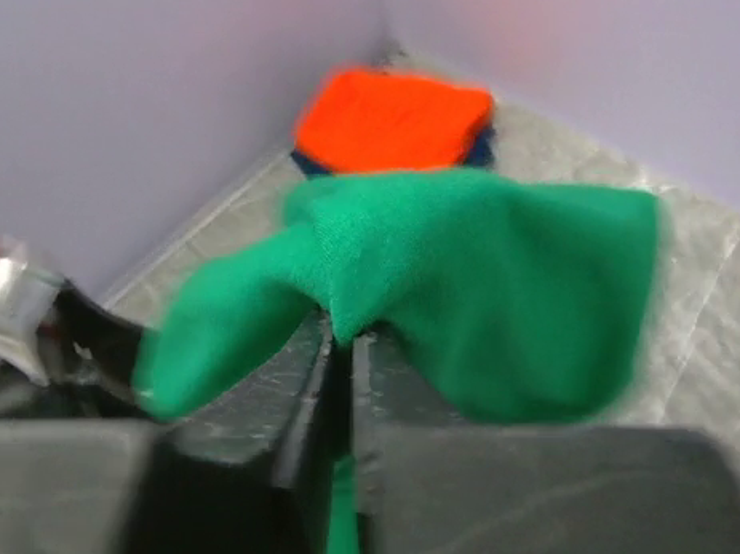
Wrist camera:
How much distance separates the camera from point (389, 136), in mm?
790 mm.
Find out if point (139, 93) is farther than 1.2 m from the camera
No.
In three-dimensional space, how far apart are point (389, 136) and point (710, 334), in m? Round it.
0.43 m.
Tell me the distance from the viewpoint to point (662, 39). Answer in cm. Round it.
62 cm.
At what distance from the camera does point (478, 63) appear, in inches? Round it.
34 in.
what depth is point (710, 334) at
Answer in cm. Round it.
64 cm.
